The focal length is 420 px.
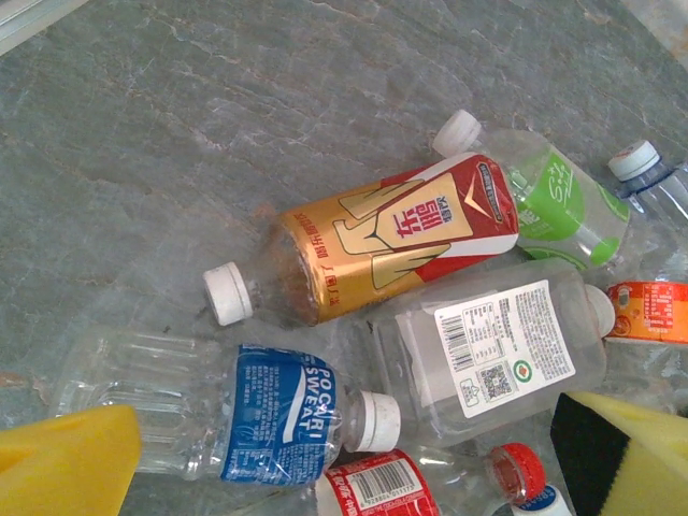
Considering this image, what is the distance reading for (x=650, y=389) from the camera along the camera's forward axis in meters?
0.325

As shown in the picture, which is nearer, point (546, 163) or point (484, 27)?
point (546, 163)

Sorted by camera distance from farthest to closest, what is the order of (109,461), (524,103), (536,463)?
(524,103) → (536,463) → (109,461)

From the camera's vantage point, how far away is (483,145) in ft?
0.906

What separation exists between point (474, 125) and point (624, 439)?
0.246 metres

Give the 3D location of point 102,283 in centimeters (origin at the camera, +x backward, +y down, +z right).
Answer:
(-23.3, 1.3, -13.1)

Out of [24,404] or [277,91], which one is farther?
[277,91]

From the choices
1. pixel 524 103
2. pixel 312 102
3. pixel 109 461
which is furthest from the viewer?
pixel 524 103

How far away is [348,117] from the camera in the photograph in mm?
304

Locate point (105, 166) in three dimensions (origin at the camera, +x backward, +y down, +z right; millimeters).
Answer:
(-246, -55, -137)

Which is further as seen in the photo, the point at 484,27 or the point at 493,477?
the point at 484,27

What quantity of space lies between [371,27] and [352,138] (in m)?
0.099

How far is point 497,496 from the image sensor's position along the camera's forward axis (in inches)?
10.22

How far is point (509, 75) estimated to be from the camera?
0.362 metres

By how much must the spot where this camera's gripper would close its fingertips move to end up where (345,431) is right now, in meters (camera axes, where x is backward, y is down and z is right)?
(-0.117, 0.052, 0.002)

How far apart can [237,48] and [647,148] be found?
12.74 inches

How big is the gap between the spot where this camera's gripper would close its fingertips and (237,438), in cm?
10.9

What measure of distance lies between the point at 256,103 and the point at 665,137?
1.300 ft

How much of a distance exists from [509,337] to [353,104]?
0.191m

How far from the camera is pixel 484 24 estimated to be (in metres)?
0.366

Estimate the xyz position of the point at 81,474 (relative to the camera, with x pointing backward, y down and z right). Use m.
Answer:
(-0.077, 0.040, -0.047)

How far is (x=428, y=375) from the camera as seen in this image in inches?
8.91

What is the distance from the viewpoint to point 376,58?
32.2 cm

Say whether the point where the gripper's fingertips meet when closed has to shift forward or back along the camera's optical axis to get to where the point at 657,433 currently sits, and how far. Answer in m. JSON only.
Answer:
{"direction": "back", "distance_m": 0.025}

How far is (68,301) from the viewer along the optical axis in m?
0.226

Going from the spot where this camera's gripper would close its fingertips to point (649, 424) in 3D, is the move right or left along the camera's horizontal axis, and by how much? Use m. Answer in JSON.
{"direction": "right", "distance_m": 0.052}

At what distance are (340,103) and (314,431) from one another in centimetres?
22.1
